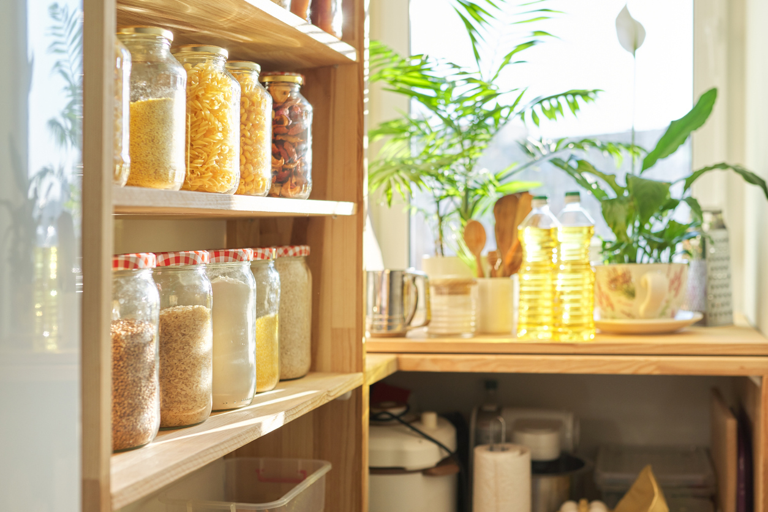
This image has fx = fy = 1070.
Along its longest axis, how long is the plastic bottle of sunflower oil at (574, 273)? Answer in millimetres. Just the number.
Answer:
262
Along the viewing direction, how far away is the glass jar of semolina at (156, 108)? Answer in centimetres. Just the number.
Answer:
119.9
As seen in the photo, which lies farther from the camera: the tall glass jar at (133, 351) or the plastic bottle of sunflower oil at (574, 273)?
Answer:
plastic bottle of sunflower oil
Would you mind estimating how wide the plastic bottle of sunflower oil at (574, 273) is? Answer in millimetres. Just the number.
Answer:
65
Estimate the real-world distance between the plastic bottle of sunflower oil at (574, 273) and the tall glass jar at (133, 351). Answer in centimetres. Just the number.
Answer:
93.8
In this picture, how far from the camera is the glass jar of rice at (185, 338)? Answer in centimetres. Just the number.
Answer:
128.8
